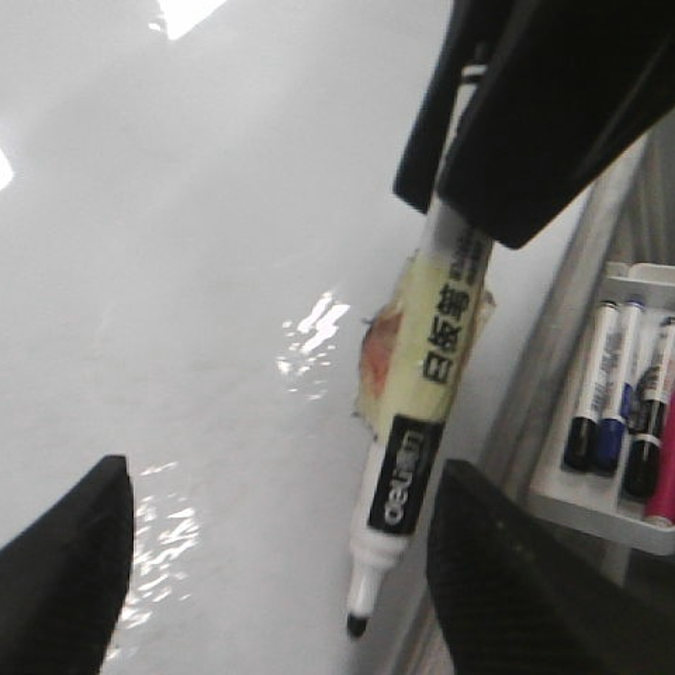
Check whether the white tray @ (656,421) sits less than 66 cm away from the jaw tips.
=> Yes.
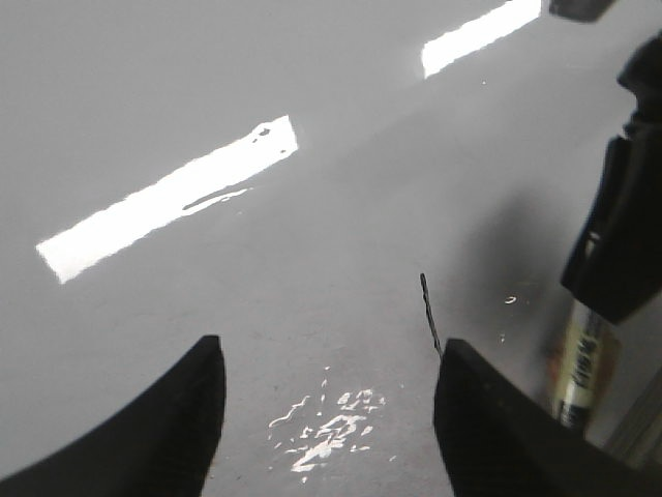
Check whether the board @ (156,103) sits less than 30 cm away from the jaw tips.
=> Yes.
